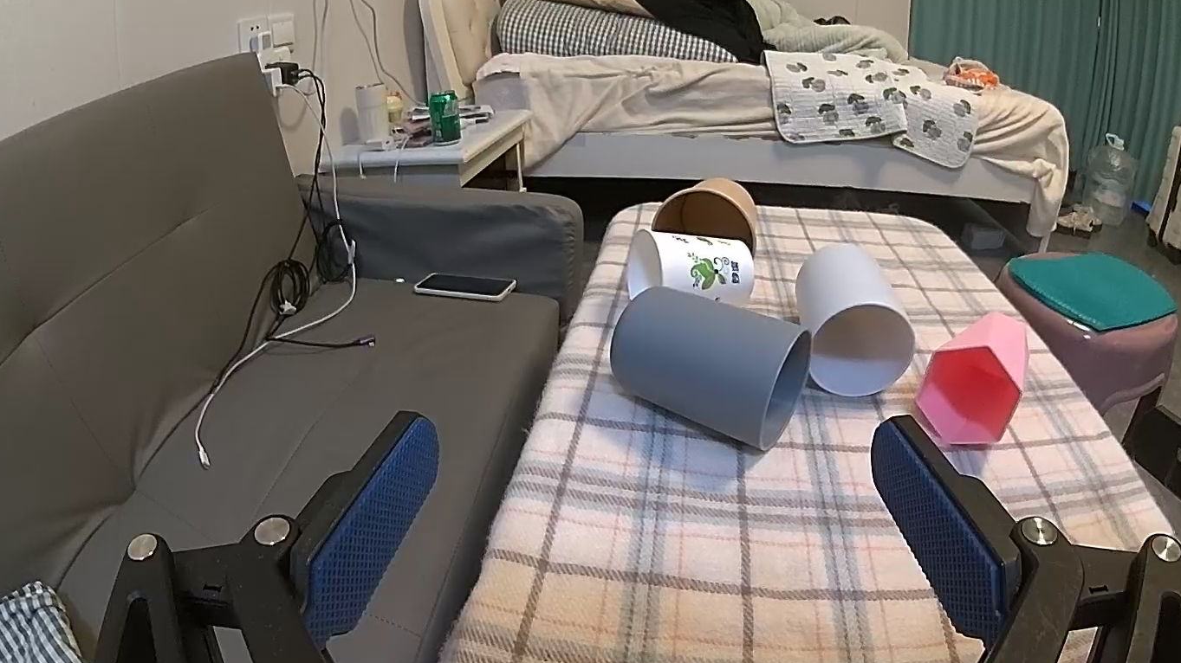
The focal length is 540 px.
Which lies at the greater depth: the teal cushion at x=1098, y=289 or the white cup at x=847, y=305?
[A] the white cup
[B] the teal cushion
[B] the teal cushion

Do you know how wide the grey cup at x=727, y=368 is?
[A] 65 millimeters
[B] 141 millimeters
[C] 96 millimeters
[A] 65 millimeters

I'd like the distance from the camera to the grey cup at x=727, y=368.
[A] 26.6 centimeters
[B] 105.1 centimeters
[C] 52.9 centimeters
[A] 26.6 centimeters

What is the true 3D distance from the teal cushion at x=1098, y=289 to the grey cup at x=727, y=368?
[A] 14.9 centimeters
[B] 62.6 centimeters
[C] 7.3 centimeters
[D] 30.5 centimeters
[B] 62.6 centimeters

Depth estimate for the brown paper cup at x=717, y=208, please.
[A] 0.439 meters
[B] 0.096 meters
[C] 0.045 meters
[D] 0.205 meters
[A] 0.439 meters

